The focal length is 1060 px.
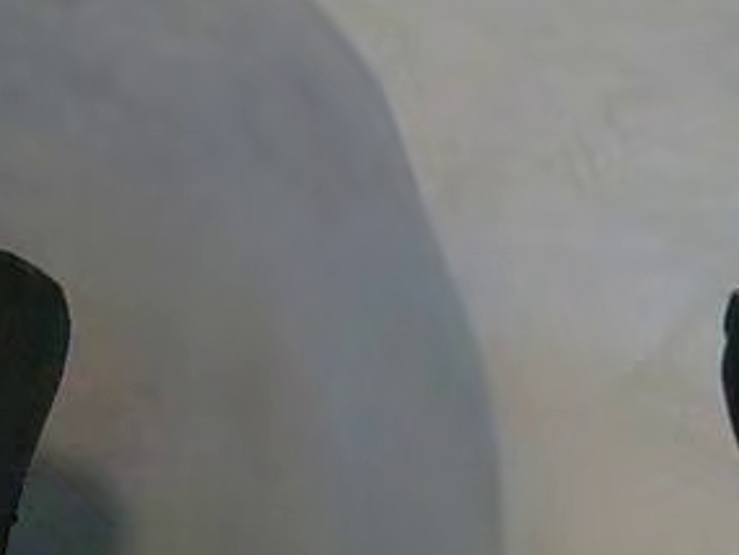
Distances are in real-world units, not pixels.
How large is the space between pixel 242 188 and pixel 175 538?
0.073m

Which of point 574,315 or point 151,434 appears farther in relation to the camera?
point 574,315

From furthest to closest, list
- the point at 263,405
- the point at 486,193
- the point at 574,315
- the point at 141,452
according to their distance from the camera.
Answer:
the point at 486,193
the point at 574,315
the point at 263,405
the point at 141,452

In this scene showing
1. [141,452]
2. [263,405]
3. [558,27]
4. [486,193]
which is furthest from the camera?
[558,27]

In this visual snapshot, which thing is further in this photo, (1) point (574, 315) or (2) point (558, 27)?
(2) point (558, 27)

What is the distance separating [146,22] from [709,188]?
0.281 metres

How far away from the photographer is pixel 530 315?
0.381 metres

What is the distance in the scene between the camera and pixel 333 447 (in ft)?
0.552

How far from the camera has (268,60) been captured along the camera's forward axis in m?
0.230

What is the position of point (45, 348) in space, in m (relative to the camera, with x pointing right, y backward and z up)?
(-0.031, -0.098, -0.007)

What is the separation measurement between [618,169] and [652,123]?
0.038 metres

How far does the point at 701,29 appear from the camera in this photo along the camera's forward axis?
1.691ft

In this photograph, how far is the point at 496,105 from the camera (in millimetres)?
492

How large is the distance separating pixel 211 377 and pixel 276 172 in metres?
0.061

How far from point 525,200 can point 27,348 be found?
0.354 m

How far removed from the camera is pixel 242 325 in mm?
164

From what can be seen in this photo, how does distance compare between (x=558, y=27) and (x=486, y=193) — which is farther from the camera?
(x=558, y=27)

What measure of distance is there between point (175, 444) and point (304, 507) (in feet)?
0.081

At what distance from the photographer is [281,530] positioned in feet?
0.485

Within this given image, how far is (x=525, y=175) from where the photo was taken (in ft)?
1.466

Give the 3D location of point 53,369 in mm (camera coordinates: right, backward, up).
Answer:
(-31, -102, -9)

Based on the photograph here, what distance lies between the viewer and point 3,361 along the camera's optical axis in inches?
3.39

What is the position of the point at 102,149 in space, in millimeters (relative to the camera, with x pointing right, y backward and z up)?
(-43, -167, 21)
